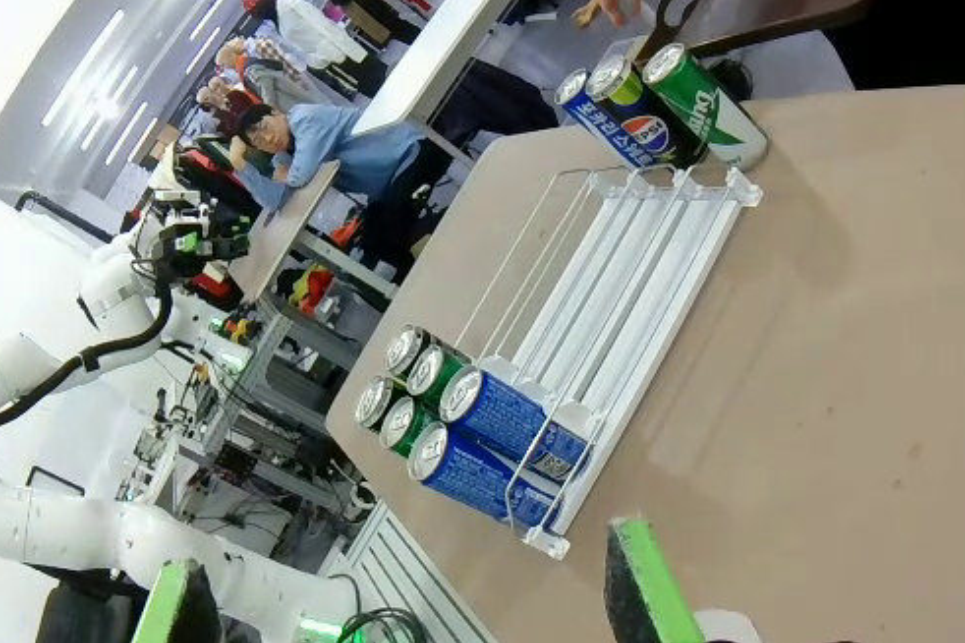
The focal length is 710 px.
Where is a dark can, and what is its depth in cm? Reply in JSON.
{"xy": [409, 417], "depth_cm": 63.0}
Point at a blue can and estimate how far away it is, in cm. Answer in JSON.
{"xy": [480, 404], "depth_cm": 56.0}
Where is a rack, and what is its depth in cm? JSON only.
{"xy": [584, 333], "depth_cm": 71.8}
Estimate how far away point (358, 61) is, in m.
4.449
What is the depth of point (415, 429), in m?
0.628
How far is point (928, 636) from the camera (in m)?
0.316
